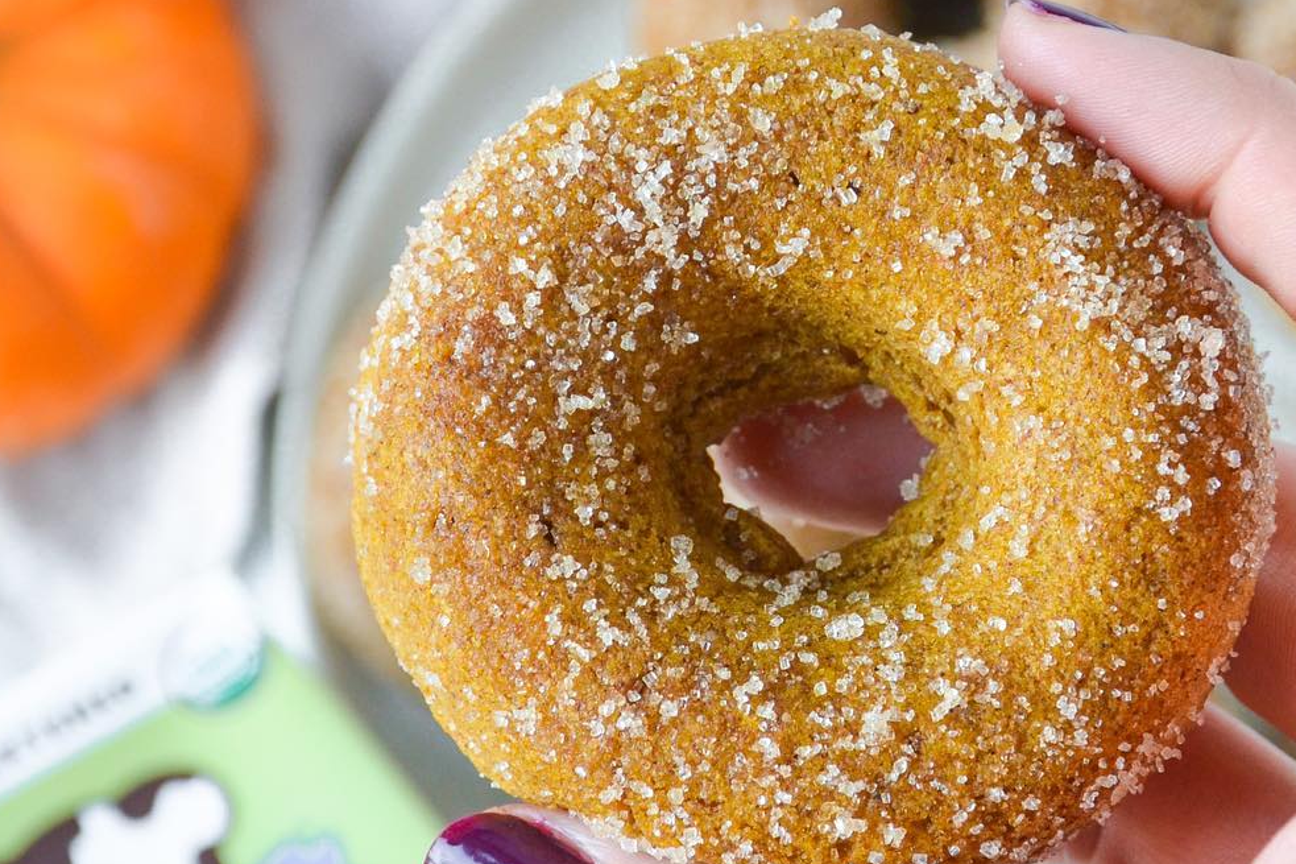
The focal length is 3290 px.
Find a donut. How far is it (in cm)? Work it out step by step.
Location: (781, 308)
Opposite edges: (368, 350), (1250, 585)
Size in the image = √((1250 − 368)² + (585 − 350)²) = 913 px
Actual size ≈ 7.9 cm
Depth = focal length × actual size / size in the image = 3290 × 7.9 / 913 = 28.5 cm
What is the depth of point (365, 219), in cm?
43.5
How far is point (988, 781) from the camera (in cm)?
27.9
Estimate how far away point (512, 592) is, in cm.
28.0
